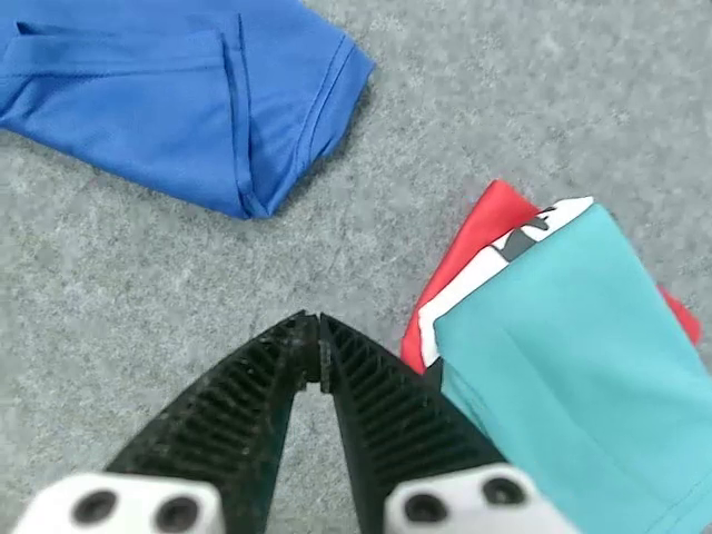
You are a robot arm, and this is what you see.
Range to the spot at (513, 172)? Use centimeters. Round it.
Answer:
32 cm
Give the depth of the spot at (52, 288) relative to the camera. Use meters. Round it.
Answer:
0.27 m
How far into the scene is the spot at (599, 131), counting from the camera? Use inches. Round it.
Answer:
13 in
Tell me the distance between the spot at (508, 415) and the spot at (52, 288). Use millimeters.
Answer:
241 mm
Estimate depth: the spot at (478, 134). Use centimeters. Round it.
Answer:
31 cm
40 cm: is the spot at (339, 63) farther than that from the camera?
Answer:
no
